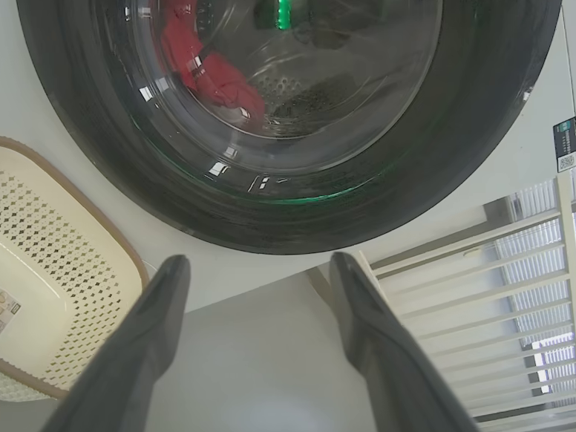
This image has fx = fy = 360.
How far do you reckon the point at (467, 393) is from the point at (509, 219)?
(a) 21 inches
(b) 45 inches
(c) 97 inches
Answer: b
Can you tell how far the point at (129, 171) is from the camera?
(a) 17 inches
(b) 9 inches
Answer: a
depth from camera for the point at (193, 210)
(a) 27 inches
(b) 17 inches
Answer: b
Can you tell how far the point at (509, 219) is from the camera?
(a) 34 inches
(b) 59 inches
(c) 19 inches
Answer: b
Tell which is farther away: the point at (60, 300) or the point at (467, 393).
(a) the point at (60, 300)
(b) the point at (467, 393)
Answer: b
